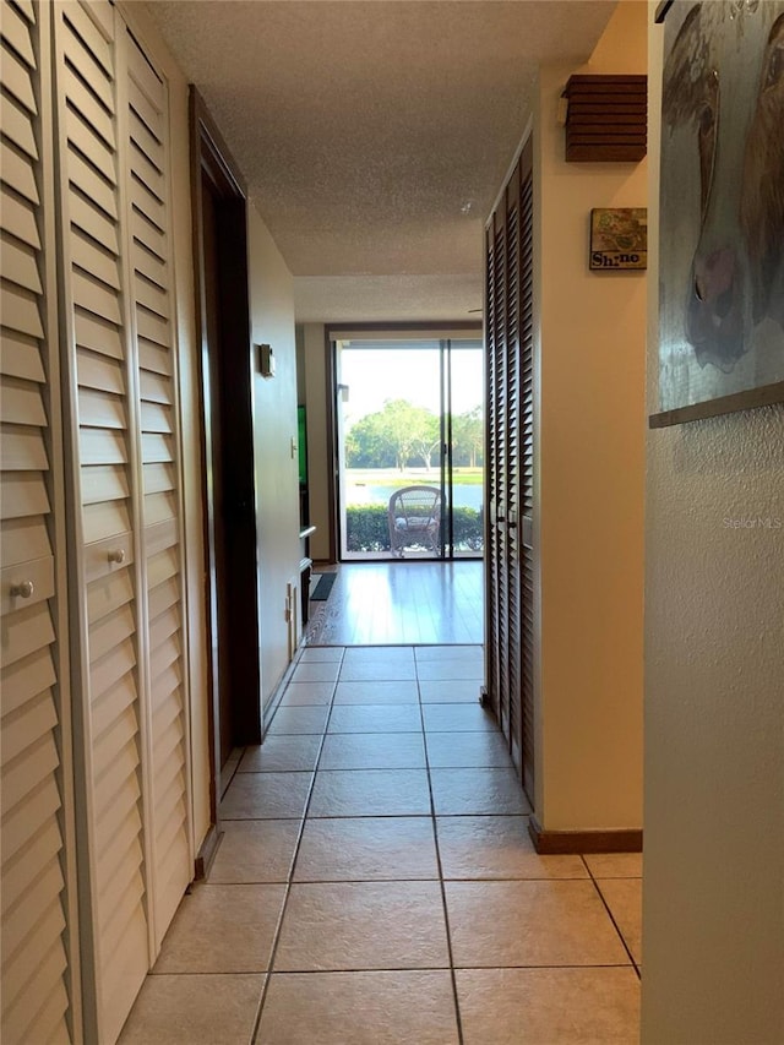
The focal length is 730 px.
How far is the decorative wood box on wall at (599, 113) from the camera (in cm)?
194.8
